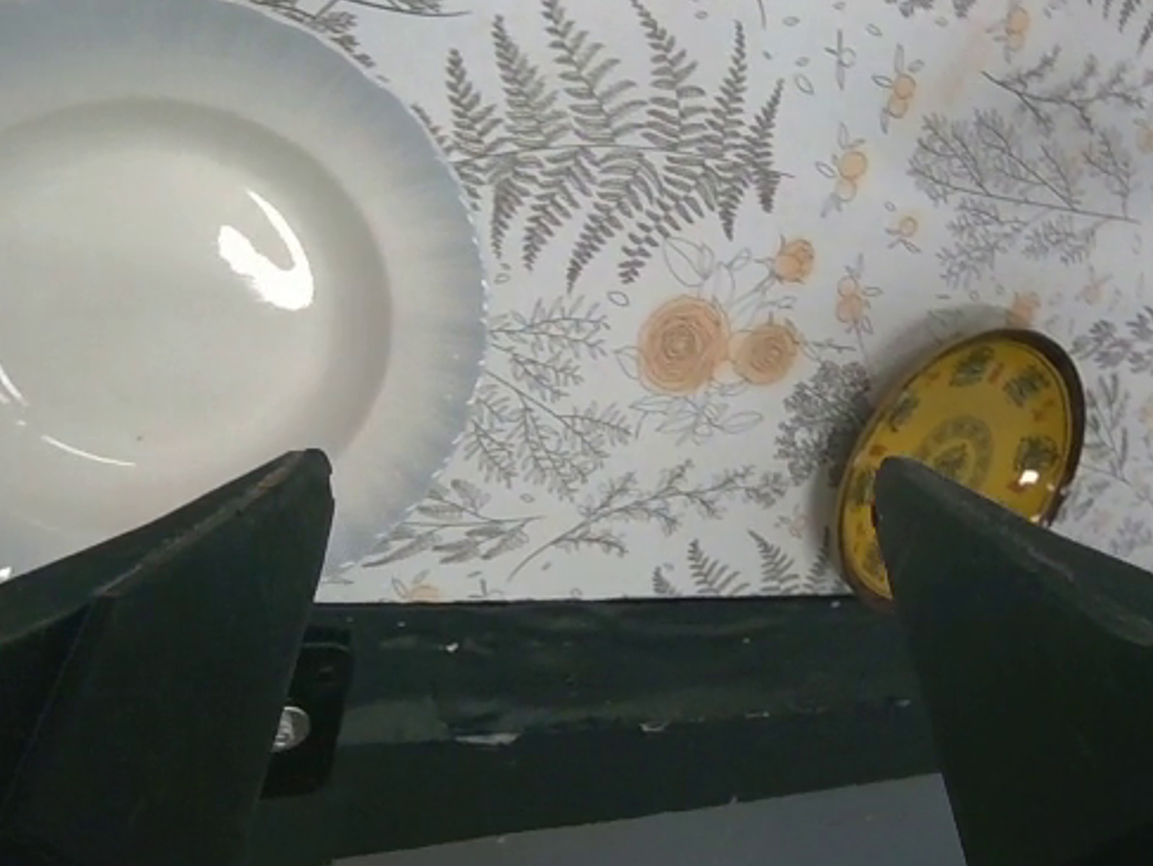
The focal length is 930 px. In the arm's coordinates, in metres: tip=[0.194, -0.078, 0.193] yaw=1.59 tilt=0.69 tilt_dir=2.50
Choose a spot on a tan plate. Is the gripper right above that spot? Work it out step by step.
Tan plate: at (990, 414)
Where the gripper would land: (378, 268)
Offset right in the picture ≈ 0.290 m
Offset up in the picture ≈ -0.107 m
Picture right, in the arm's axes = (cos(yaw), sin(yaw)) = (cos(1.59), sin(1.59)) = (-0.019, 1.000)
Picture up, in the arm's axes = (-sin(yaw), cos(yaw)) = (-1.000, -0.019)
Move = offset right * picture right + offset up * picture up = 0.290 * (-0.019, 1.000) + (-0.107) * (-1.000, -0.019) = (0.101, 0.292) m
New position = tip + move = (0.194, -0.078) + (0.101, 0.292) = (0.295, 0.214) m
Distance to move = sqrt(0.101^2 + 0.292^2) = 0.309 m
Lined up (within 0.02 m)? 0.309 >= 0.02, so no
